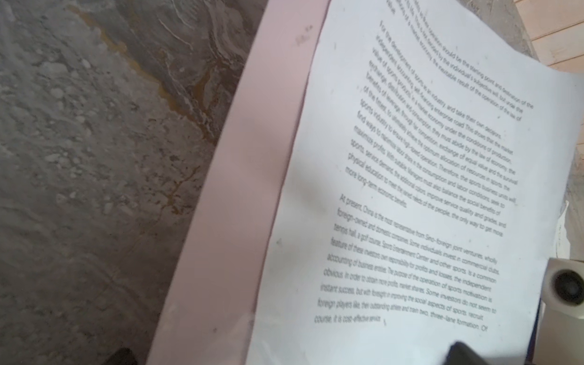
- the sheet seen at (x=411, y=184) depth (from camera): 16.4 cm
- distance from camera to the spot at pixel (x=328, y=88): 13.4 cm
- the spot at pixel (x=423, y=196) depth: 17.1 cm
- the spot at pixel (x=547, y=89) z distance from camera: 23.2 cm
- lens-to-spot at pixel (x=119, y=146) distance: 11.4 cm
